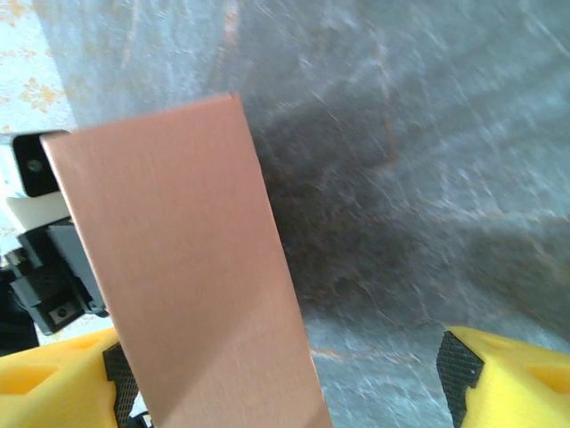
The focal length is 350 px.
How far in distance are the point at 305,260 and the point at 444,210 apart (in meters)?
0.081

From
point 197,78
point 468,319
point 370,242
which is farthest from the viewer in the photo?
point 197,78

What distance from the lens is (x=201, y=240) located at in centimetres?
7.7

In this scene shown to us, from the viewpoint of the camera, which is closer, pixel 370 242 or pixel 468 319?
pixel 468 319

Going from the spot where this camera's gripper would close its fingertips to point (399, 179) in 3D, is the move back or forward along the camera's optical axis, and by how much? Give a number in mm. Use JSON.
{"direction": "forward", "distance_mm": 20}

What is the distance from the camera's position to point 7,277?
26.1 cm

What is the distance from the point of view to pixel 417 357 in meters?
0.133

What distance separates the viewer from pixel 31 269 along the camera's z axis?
0.721 feet

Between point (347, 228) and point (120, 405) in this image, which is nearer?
point (120, 405)

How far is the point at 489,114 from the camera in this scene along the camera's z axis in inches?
3.40

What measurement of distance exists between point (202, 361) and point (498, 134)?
9.0 centimetres

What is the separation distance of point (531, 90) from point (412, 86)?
0.099 feet

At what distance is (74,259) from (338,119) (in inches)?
7.32

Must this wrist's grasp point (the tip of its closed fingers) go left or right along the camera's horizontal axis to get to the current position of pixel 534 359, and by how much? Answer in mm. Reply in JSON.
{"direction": "right", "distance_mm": 50}

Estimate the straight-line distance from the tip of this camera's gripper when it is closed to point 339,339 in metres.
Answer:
0.085

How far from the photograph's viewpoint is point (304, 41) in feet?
0.415

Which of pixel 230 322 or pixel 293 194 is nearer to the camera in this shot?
pixel 230 322

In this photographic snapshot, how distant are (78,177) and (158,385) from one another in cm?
4.7

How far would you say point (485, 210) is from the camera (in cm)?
9.5

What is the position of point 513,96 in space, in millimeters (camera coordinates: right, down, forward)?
(53, -27, 81)

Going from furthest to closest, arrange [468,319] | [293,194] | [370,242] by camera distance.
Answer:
[293,194], [370,242], [468,319]

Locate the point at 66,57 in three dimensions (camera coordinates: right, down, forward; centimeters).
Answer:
(-30.4, -21.0, 47.2)

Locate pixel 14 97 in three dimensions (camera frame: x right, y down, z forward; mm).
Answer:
(-469, -194, 590)

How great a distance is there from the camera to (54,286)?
0.727ft

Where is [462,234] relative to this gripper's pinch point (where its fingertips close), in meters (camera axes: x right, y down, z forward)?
(0.051, -0.028, 0.009)

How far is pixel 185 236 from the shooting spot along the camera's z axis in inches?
2.98

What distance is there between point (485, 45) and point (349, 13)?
0.044 metres
